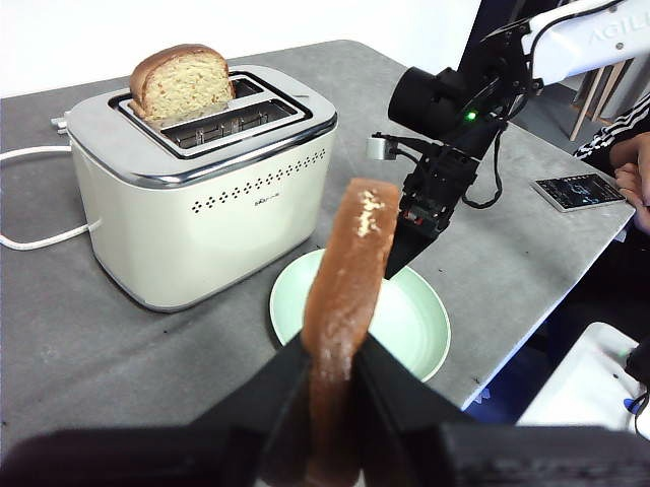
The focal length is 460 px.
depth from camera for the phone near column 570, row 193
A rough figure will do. 80 centimetres
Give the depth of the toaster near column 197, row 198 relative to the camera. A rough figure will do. 39 centimetres
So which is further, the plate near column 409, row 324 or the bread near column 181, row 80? the plate
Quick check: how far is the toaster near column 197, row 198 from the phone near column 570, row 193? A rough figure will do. 67 centimetres
